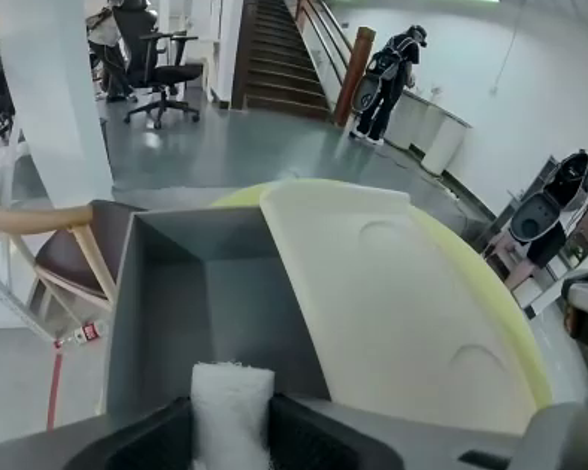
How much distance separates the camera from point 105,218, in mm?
That's 579 mm.
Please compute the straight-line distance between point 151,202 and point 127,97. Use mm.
Somewhere around 2525 mm.
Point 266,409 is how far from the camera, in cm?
8.2 cm or so.
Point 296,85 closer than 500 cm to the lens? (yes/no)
Yes
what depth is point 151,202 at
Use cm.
About 95.4 cm from the camera.
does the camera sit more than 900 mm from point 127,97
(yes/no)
Yes
